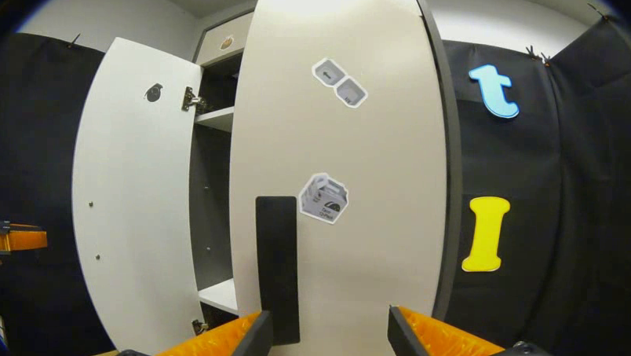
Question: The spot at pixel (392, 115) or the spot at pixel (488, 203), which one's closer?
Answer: The spot at pixel (392, 115).

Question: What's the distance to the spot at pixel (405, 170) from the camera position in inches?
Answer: 11.6 inches.

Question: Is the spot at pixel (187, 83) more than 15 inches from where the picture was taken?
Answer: Yes.

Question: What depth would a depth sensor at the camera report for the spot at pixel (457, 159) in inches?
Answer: 11.5 inches.

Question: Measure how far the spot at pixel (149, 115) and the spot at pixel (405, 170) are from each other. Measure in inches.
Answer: 18.9 inches.

